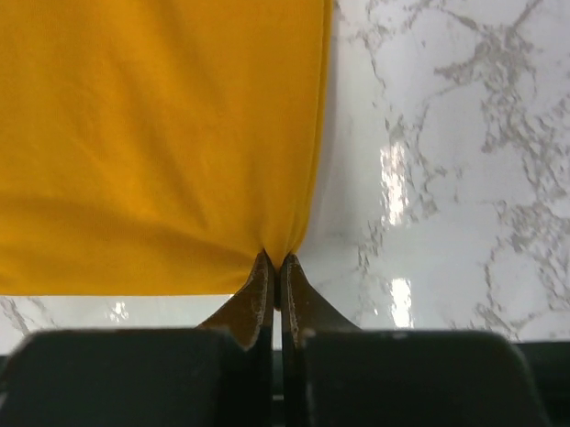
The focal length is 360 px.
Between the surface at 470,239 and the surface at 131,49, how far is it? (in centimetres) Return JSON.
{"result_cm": 15.4}
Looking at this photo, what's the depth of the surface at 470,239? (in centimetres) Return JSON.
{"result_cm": 14.4}
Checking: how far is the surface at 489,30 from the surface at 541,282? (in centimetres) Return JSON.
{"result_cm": 10.0}
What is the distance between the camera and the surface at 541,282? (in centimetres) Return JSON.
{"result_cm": 14.4}
